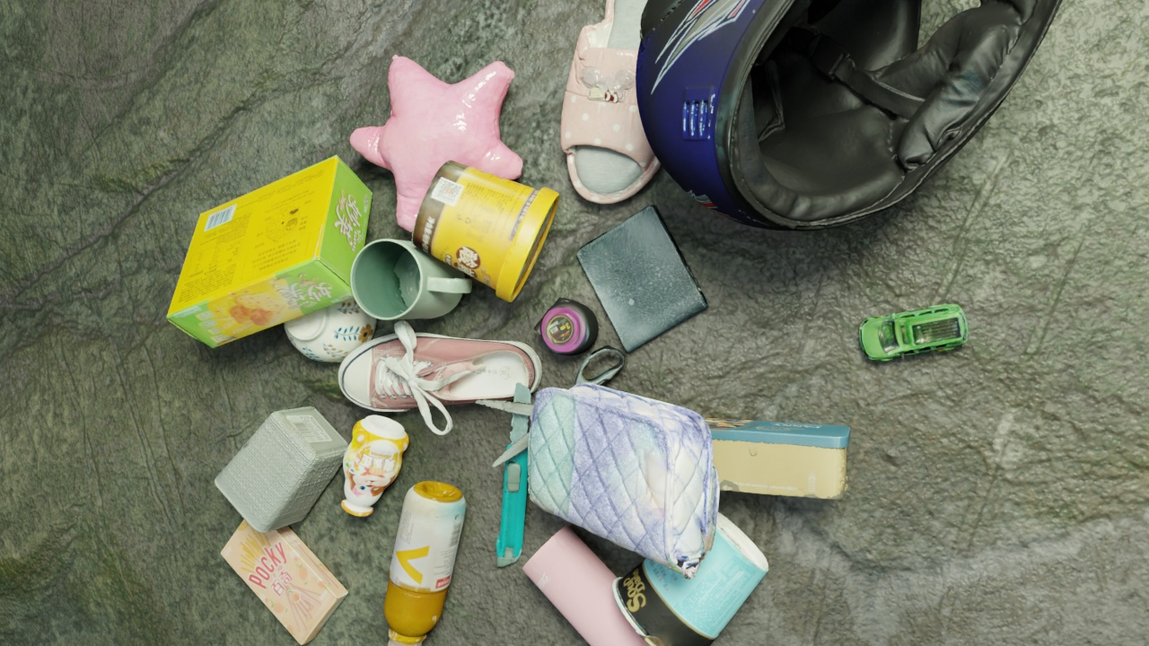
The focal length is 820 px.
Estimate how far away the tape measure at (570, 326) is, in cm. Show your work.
Edge pixels: (548, 349), (589, 308)
Real span parallel to the image plane ≈ 5.9 cm
Span in the image = sqrt((589 - 548)^2 + (349 - 308)^2) = 58 px
Depth = focal length * real span / span in the image = 820 * 5.9 / 58 = 83.4 cm
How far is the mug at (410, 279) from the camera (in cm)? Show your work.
Edge pixels: (349, 281), (471, 281)
Real span parallel to the image plane ≈ 12.8 cm
Span in the image = 471 - 349 = 122 px
Depth = focal length * real span / span in the image = 820 * 12.8 / 122 = 86.0 cm
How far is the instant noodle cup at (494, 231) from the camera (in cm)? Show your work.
Edge pixels: (422, 202), (541, 250)
Real span parallel to the image plane ≈ 12.8 cm
Span in the image = sqrt((541 - 422)^2 + (250 - 202)^2) = 128 px
Depth = focal length * real span / span in the image = 820 * 12.8 / 128 = 82.0 cm
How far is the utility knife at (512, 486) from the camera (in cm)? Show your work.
Edge pixels: (523, 384), (506, 566)
Real span parallel to the image plane ≈ 19.3 cm
Span in the image = sqrt((523 - 506)^2 + (566 - 384)^2) = 183 px
Depth = focal length * real span / span in the image = 820 * 19.3 / 183 = 86.5 cm
